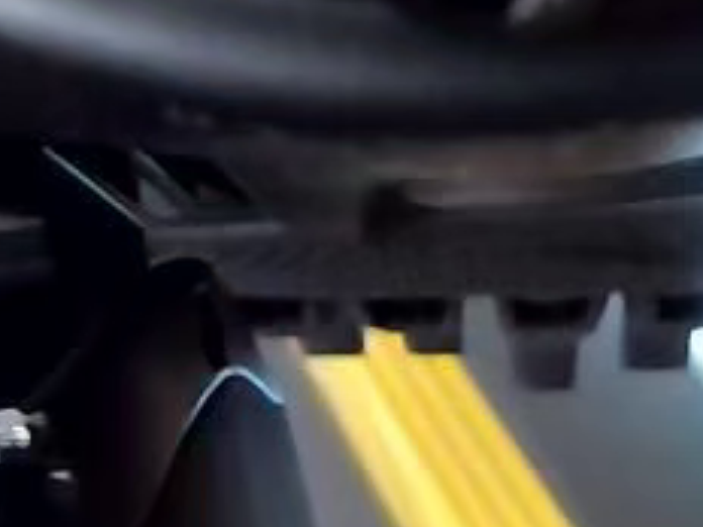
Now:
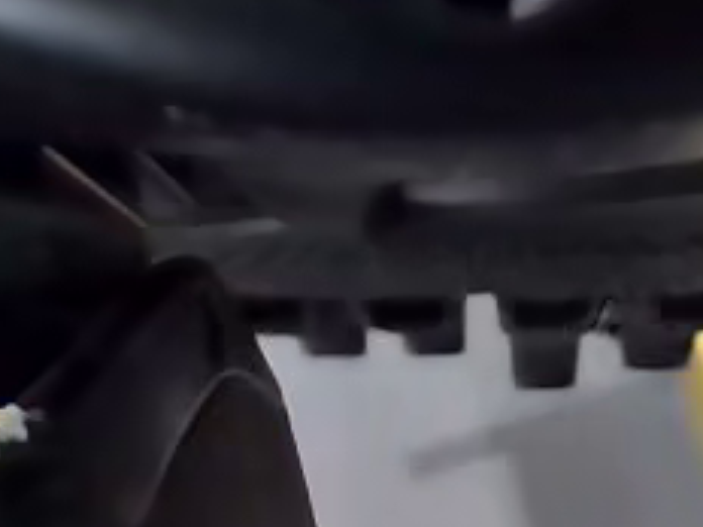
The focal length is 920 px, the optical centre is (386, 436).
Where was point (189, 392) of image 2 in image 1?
on the gripper
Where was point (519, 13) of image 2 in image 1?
on the gripper
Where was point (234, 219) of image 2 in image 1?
on the gripper
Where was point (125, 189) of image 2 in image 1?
on the gripper
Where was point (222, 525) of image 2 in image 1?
on the gripper
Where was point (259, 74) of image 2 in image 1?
on the gripper
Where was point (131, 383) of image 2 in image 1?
on the gripper
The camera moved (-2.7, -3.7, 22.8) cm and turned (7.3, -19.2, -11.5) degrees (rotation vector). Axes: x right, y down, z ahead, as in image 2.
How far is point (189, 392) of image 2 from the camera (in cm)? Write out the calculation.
Match in image 1: it moves with the camera, so can't triangulate
Estimated depth ≈ 6.9 cm
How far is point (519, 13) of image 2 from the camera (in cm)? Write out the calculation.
Match in image 1: it moves with the camera, so can't triangulate
Estimated depth ≈ 5.4 cm
